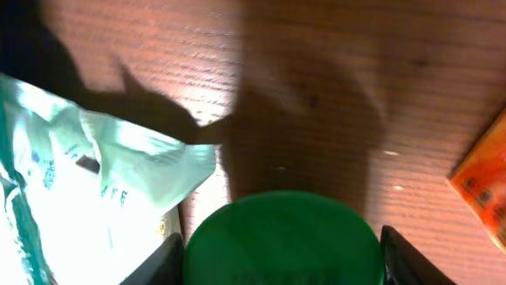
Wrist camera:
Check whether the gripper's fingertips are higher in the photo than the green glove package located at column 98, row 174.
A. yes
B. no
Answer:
B
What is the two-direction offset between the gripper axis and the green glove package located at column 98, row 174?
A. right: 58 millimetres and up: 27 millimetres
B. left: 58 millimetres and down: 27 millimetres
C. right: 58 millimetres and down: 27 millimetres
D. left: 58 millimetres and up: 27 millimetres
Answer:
D
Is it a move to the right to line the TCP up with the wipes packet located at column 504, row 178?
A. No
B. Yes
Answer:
B
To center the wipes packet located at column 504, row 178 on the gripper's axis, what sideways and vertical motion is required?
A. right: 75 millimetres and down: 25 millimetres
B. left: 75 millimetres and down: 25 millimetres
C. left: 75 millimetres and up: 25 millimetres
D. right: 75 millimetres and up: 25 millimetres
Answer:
D
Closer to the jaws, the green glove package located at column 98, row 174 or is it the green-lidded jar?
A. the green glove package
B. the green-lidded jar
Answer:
B
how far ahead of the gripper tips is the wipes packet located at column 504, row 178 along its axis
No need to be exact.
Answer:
9 millimetres
